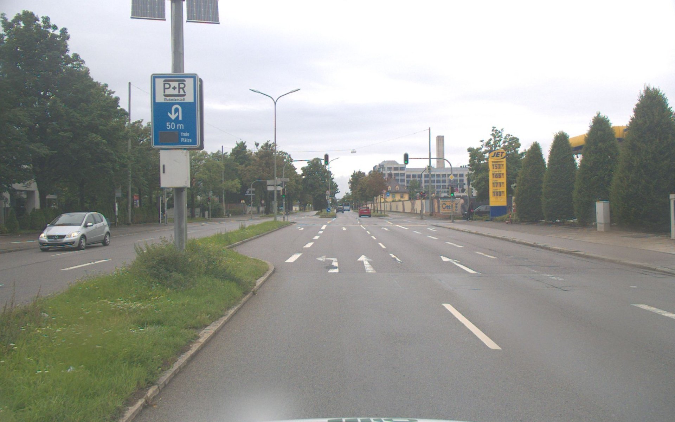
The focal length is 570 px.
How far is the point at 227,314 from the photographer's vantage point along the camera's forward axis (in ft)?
25.4

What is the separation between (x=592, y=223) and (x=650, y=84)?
7.65 metres

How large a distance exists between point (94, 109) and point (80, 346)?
36.1 metres

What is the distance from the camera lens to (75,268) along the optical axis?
16.0 metres

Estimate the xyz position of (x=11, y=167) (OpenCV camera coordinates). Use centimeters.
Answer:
(-2008, -231, 3434)

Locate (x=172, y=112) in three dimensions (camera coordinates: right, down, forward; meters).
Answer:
(-3.57, -1.91, 11.92)

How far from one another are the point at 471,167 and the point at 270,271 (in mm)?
43512

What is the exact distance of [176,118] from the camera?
11919mm

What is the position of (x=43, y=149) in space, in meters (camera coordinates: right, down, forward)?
(-17.93, -3.32, 34.02)

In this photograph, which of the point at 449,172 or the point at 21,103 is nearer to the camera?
the point at 21,103

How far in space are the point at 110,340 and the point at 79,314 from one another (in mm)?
2477

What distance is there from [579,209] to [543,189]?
8244 mm

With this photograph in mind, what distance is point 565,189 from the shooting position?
114 ft

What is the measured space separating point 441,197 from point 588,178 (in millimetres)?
40290

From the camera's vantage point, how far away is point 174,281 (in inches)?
352

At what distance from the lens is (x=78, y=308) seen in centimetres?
762

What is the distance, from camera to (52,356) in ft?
15.7

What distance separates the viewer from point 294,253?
1899 centimetres

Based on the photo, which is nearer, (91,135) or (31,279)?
(31,279)

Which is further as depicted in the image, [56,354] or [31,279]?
[31,279]

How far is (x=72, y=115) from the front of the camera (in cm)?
3612

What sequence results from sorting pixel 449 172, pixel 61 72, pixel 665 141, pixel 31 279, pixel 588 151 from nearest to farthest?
pixel 31 279
pixel 665 141
pixel 588 151
pixel 61 72
pixel 449 172

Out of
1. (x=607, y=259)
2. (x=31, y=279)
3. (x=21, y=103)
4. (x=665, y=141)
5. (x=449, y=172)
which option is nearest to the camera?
(x=31, y=279)
